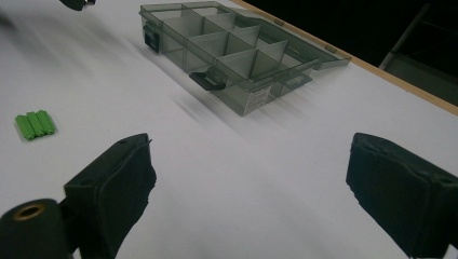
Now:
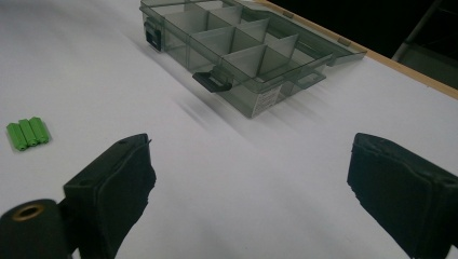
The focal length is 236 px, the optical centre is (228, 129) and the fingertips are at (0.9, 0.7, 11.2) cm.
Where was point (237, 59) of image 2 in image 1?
[230, 61]
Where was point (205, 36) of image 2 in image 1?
[201, 39]
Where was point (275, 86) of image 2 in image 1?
[266, 86]
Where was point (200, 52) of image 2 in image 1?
[196, 54]
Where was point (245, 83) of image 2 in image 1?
[238, 84]
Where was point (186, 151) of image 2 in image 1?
[183, 145]
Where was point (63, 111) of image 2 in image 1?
[67, 106]
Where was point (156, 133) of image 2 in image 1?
[155, 128]
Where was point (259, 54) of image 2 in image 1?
[251, 57]
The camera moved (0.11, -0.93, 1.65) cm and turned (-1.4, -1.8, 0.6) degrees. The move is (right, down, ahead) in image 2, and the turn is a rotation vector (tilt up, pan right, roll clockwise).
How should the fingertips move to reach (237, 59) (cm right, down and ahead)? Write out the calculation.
Match in image 1: (230, 61)
Lens distortion: small
Corrected for the turn = (230, 61) rotated by (1.4, 1.8, -0.6) degrees = (237, 55)
Disparity in y = 55 - 59 = -4 px, too small to triangulate
Depth by eye: about 22.9 cm
Right of the camera = (x - centre x) * depth / focal length = (237 - 228) * 22.9 / 236 = 0.9 cm
Down from the camera = (y - centre y) * depth / focal length = (59 - 129) * 22.9 / 236 = -6.8 cm
Offset = (right, down, depth) - fingertips = (0.9, -6.8, 22.9) - (0.9, 0.7, 11.2) = (0.0, -7.5, 11.7) cm
Between the fingers? no
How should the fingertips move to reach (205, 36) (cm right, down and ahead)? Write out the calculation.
Match in image 1: (201, 39)
Lens distortion: small
Corrected for the turn = (201, 39) rotated by (1.4, 1.8, -0.6) degrees = (207, 33)
Disparity in y = 33 - 36 = -3 px, too small to triangulate
Depth by eye: about 24.8 cm
Right of the camera = (x - centre x) * depth / focal length = (205 - 228) * 24.8 / 236 = -2.4 cm
Down from the camera = (y - centre y) * depth / focal length = (36 - 129) * 24.8 / 236 = -9.8 cm
Offset = (right, down, depth) - fingertips = (-2.4, -9.8, 24.8) - (0.9, 0.7, 11.2) = (-3.3, -10.5, 13.6) cm
Between the fingers? no
